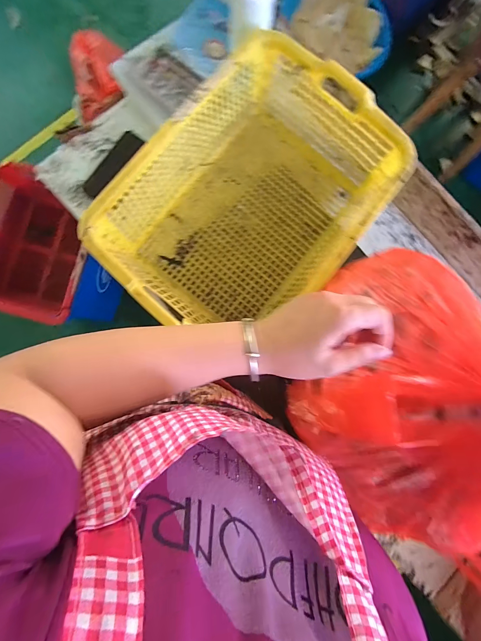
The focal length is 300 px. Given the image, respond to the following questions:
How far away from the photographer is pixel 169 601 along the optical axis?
5.09 inches

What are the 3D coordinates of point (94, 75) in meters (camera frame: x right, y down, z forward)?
(-0.365, -0.613, 0.742)

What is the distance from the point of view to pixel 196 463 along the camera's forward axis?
20.8 centimetres

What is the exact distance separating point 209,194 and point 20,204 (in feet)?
1.993

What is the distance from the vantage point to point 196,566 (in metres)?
0.149

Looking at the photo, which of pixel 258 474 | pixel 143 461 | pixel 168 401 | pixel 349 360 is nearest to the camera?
pixel 143 461

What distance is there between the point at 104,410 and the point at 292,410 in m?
0.259

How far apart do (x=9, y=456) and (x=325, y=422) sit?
33.3cm

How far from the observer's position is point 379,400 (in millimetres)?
296

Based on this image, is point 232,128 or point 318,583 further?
point 232,128

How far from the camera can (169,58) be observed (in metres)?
0.578

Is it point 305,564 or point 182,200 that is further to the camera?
point 182,200

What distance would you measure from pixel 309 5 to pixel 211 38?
1.221 m

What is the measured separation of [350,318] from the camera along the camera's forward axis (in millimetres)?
255

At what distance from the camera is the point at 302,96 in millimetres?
554

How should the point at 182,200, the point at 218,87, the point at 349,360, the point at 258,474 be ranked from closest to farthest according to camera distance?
the point at 258,474 < the point at 349,360 < the point at 218,87 < the point at 182,200

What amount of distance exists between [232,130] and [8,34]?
1369mm

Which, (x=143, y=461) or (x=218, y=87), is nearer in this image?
(x=143, y=461)

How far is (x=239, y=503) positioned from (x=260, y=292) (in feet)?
1.434

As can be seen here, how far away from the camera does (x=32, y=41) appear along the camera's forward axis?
4.034 feet

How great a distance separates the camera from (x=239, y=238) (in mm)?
599

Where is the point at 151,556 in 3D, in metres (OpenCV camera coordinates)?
(-0.044, 0.115, 0.145)

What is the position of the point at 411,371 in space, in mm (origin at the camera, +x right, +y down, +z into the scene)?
(212, 64, 367)
